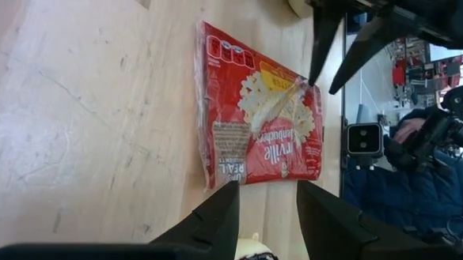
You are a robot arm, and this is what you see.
Question: Along the direction of approach, how far does the red snack bag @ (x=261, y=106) lie ahead of the tips? (in millimeters)
Answer: 90 millimetres.

